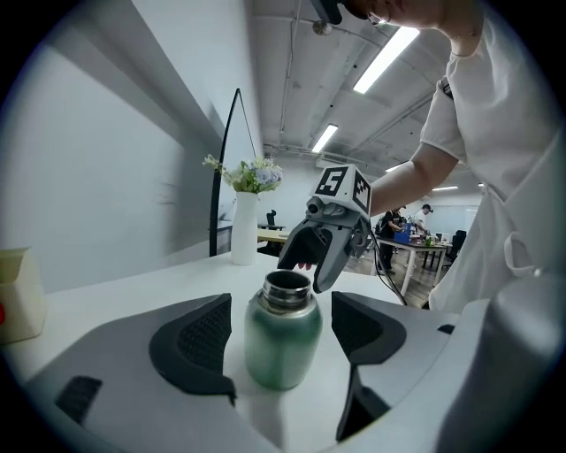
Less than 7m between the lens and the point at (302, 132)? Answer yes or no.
Yes
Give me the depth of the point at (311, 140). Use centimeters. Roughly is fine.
366
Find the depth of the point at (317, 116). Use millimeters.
2667
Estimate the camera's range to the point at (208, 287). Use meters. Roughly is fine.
0.27
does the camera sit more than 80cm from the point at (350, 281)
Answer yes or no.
No
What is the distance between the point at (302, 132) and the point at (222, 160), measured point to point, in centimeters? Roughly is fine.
372
